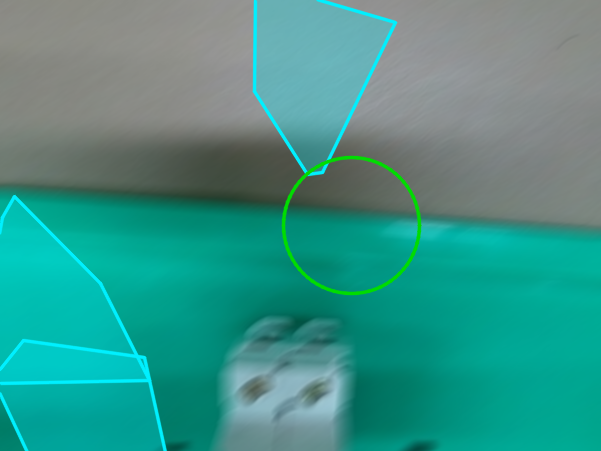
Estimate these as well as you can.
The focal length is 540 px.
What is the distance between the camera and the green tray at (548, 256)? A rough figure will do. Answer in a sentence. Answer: The green tray at (548, 256) is at a depth of 0.17 meters.
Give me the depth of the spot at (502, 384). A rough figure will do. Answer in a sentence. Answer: The z-distance from the camera to the spot at (502, 384) is 0.20 meters.
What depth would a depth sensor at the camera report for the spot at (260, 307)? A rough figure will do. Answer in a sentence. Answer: The range from the camera to the spot at (260, 307) is 0.20 meters.
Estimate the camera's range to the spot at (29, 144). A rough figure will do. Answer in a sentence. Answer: Seen from the camera, the spot at (29, 144) lies at a depth of 0.19 meters.
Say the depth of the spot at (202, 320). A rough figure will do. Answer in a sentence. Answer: The spot at (202, 320) appears at a camera distance of 0.20 meters.
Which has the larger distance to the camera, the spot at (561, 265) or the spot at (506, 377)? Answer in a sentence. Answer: Between the spot at (506, 377) and the spot at (561, 265), the one that lies farther from the camera is the spot at (506, 377).
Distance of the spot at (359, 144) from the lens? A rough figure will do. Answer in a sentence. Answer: The scene depth at the spot at (359, 144) is 0.19 meters.
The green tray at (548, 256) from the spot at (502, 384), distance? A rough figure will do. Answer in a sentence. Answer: The segment joining the green tray at (548, 256) and the spot at (502, 384) has a length of 0.06 meters.
